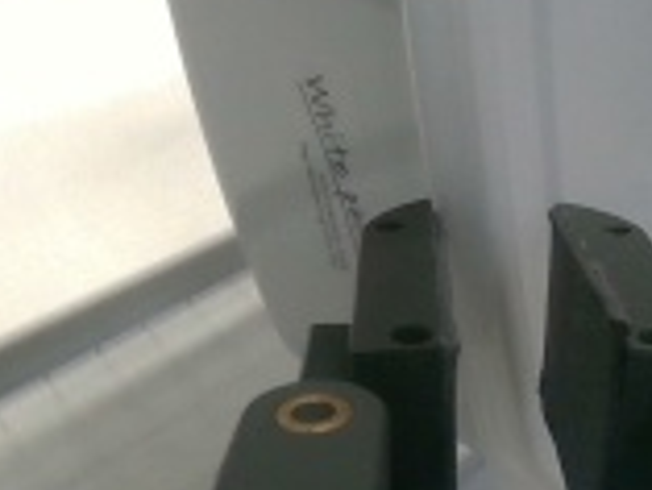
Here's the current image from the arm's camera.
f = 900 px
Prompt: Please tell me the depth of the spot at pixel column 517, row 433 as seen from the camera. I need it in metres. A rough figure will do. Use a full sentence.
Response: The spot at pixel column 517, row 433 is at a depth of 0.12 m.

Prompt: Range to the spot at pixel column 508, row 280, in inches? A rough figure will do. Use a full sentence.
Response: The distance from the camera to the spot at pixel column 508, row 280 is 4 in.

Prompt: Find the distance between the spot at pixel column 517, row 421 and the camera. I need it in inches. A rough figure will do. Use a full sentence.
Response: Measured from the camera, the spot at pixel column 517, row 421 is 5 in away.

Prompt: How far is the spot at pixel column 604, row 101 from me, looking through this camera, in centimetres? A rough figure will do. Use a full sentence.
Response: Seen from the camera, the spot at pixel column 604, row 101 lies at a depth of 14 cm.

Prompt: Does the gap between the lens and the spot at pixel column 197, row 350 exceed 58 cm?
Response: No.

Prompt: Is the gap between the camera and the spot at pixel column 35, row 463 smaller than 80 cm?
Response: Yes.

